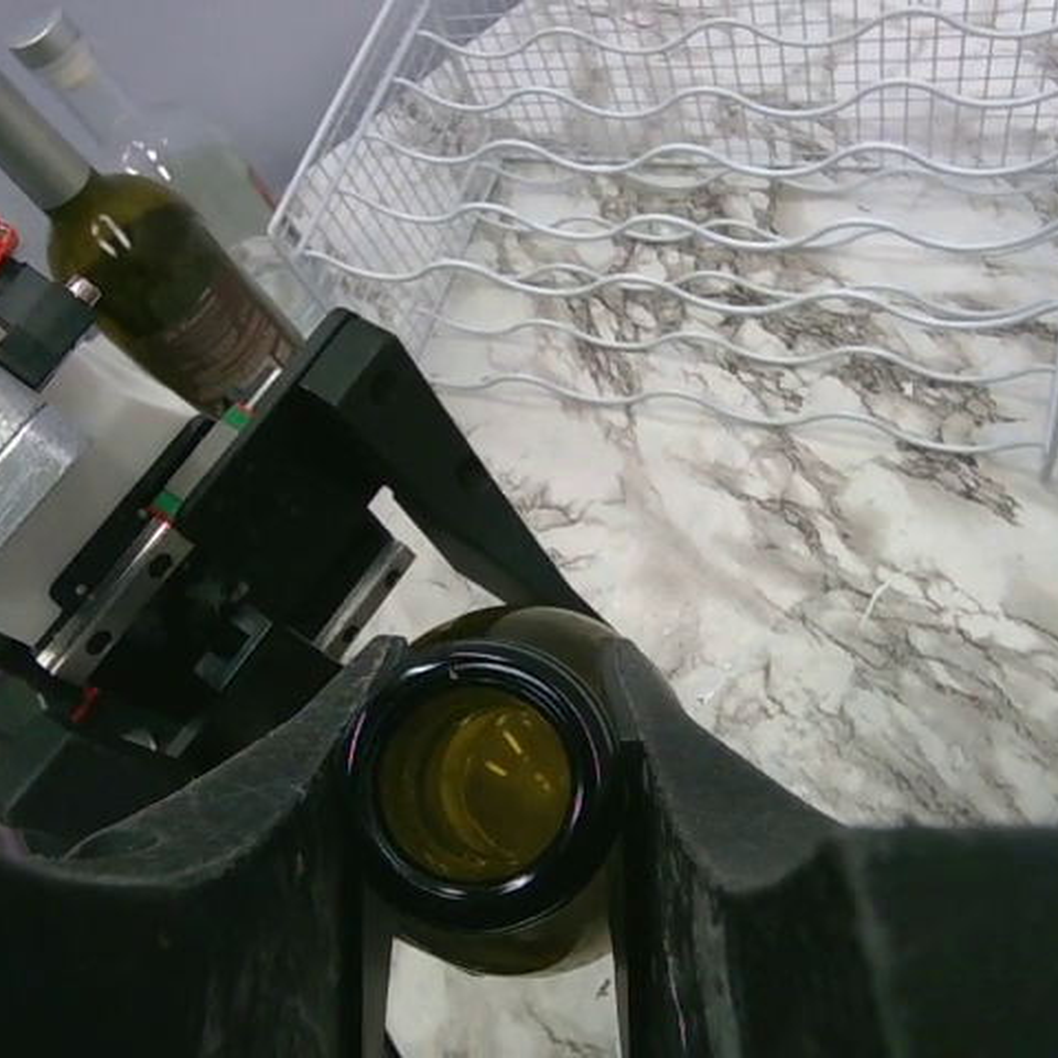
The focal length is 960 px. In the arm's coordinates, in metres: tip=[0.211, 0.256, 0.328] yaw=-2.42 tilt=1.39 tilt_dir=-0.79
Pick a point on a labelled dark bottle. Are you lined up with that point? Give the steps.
Labelled dark bottle: at (481, 781)
Spot straight below the gripper: (750, 918)
Gap right in the image ≈ 0.007 m, after correcting for the viewing angle (in raw pixels, the point is left of the landing spot)
Gap up in the image ≈ -0.027 m, after correcting for the viewing angle (in raw pixels, the point is above the landing spot)
Image right, in the arm's axes = (cos(yaw), sin(yaw)) = (cos(-2.42), sin(-2.42)) = (-0.751, -0.661)
Image up, in the arm's axes = (-sin(yaw), cos(yaw)) = (0.661, -0.751)
Move = gap right × image right + gap up × image up = 0.007 × (-0.751, -0.661) + (-0.027) × (0.661, -0.751) = (-0.023, 0.016) m
Target = tip + move = (0.211, 0.256) + (-0.023, 0.016) = (0.188, 0.272) m
Length of the move = √((-0.023)² + 0.016²) = 0.028 m
Lined up (within 0.02 m)? 0.028 ≥ 0.02, so no
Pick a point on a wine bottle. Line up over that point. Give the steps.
Wine bottle: at (184, 314)
Spot straight below the gripper: (750, 918)
Gap right in the image ≈ -0.217 m
Gap up in the image ≈ 0.255 m
Image right, in the arm's axes = (cos(yaw), sin(yaw)) = (cos(-2.42), sin(-2.42)) = (-0.751, -0.661)
Image up, in the arm's axes = (-sin(yaw), cos(yaw)) = (0.661, -0.751)
Move = gap right × image right + gap up × image up = -0.217 × (-0.751, -0.661) + 0.255 × (0.661, -0.751) = (0.332, -0.048) m
Target = tip + move = (0.211, 0.256) + (0.332, -0.048) = (0.543, 0.208) m
Length of the move = √(0.332² + (-0.048)²) = 0.335 m
Lined up before moving (within 0.02 m)? 0.335 ≥ 0.02, so no
